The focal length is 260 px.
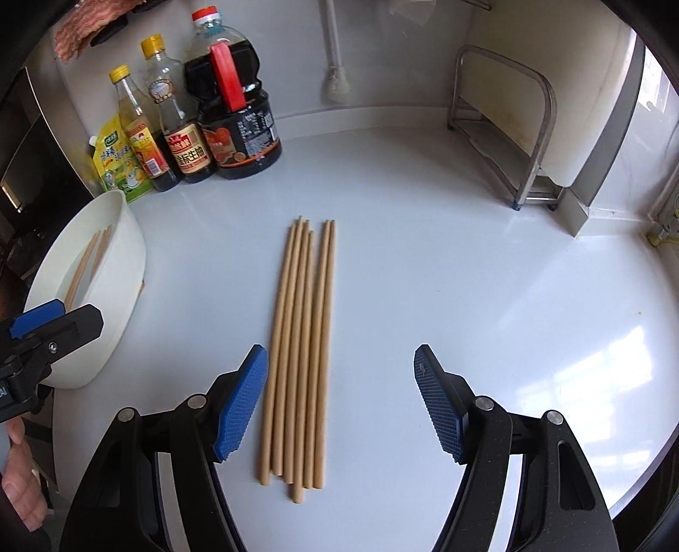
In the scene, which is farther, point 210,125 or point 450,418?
point 210,125

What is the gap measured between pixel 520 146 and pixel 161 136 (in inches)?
19.56

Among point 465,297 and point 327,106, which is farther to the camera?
point 327,106

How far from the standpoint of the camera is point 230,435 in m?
0.069

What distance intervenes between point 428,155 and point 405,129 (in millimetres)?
89

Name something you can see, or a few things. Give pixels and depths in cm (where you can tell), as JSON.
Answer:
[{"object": "metal rack", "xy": [522, 127], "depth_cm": 19.8}, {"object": "white tabletop", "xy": [425, 254], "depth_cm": 23.3}, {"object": "yellow seasoning pouch", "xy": [117, 161]}, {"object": "loose chopsticks", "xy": [304, 340], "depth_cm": 19.8}]

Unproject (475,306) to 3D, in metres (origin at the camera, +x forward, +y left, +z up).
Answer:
(0.202, -0.115, -0.015)

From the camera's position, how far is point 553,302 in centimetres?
19.3

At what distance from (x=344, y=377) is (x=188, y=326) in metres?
0.155

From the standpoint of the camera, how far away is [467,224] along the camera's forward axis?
0.817ft

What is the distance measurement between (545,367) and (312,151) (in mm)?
389

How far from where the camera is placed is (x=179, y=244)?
0.278m

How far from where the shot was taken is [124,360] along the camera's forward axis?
0.203 metres

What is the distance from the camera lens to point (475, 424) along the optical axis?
0.221ft

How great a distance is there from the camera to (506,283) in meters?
0.210

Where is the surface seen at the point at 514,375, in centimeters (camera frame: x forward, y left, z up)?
(16.8, -14.0, -6.9)

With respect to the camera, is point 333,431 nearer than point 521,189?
Yes

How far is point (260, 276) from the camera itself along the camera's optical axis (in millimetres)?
238
